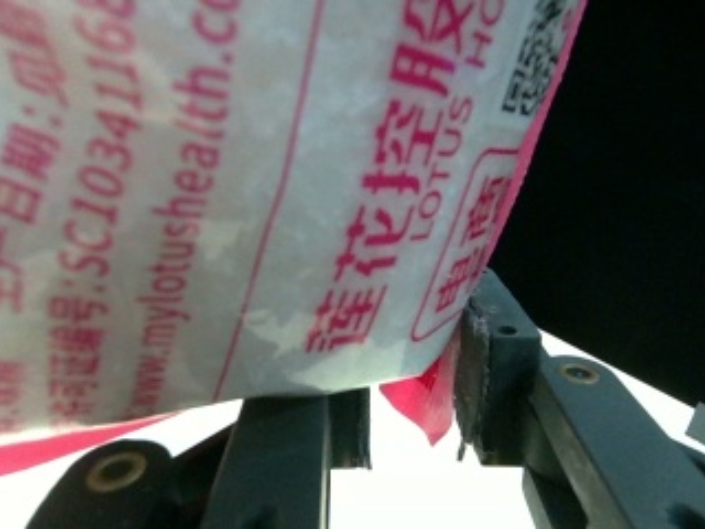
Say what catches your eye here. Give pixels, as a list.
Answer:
- white packet (172, 186)

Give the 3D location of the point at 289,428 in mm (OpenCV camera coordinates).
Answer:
(-8, 22, 63)

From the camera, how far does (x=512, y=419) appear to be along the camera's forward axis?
78 millimetres

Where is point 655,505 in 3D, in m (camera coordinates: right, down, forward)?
(0.033, 0.026, 0.050)

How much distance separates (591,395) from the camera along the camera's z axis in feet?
0.221

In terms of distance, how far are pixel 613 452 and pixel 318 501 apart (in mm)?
36

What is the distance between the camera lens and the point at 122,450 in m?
0.063

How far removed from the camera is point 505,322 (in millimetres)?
77

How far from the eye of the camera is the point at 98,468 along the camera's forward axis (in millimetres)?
61

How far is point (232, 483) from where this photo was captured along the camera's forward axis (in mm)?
54

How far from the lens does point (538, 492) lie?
0.073m

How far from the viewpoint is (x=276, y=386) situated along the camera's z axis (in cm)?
6.7
